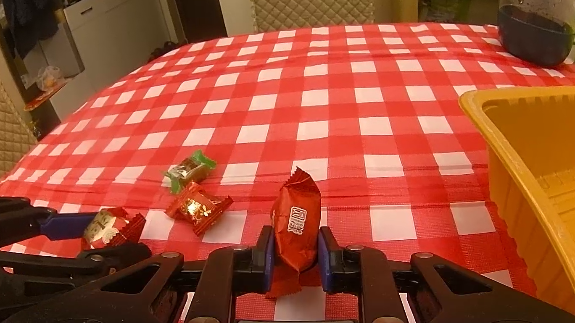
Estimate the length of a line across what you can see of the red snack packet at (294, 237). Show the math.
Physical size ~ 5.7 cm
Edges: (292, 293), (298, 168)
Apparent size = sqrt((298 - 292)**2 + (293 - 168)**2) = 125 px
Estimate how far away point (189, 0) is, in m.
2.699
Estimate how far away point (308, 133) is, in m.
0.271
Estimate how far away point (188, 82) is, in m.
0.394
